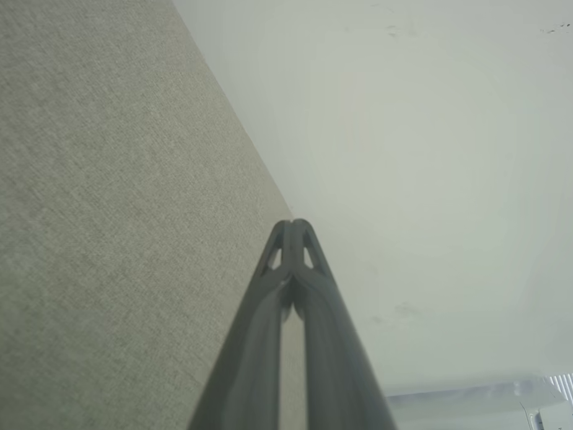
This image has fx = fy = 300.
From the camera's point of view, which is nearer: the spot at (x=140, y=82) or the spot at (x=39, y=101)?
(A) the spot at (x=39, y=101) (B) the spot at (x=140, y=82)
A
Range to the spot at (x=374, y=59)?
(A) 81.6 cm (B) 31.8 cm (C) 50.9 cm (D) 19.9 cm
C
The spot at (x=10, y=419) — depth?
(A) 7.8 cm (B) 12.2 cm
B
Estimate the distance between the camera and the spot at (x=43, y=311).
(A) 8.3 cm (B) 24.1 cm (C) 4.8 cm (D) 14.1 cm
D
